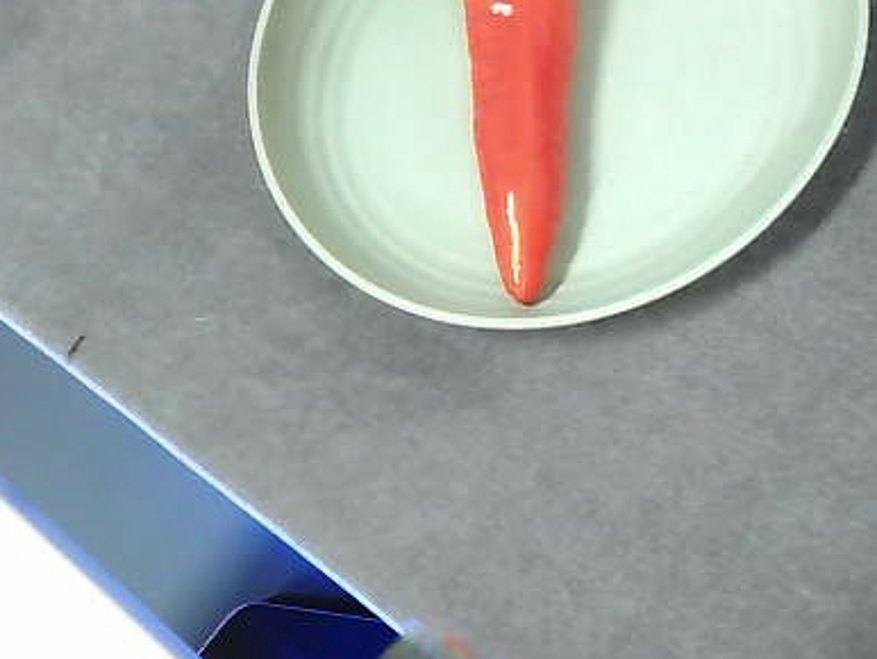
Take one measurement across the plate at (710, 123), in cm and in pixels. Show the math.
Actual size ≈ 19.0 cm
Edge pixels: (251, 123), (844, 123)
Size in the image = 844 − 251 = 593 px
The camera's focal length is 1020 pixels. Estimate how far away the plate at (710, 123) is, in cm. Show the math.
Distance = focal length × actual size ÷ size in the image = 1020 × 19.0 ÷ 593 = 32.7 cm
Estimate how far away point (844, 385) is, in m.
0.304
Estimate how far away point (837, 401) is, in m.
0.303
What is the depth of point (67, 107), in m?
0.399
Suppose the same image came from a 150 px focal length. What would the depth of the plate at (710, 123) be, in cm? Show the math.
Distance = focal length × actual size ÷ size in the image = 150 × 19.0 ÷ 593 = 4.8 cm
